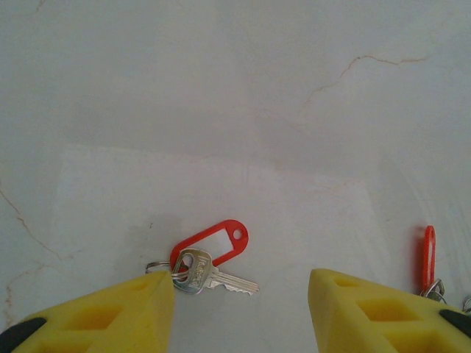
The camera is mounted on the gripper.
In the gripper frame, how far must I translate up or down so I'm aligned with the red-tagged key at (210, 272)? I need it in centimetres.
down by 5.1
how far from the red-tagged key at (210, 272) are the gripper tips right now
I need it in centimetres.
7.9
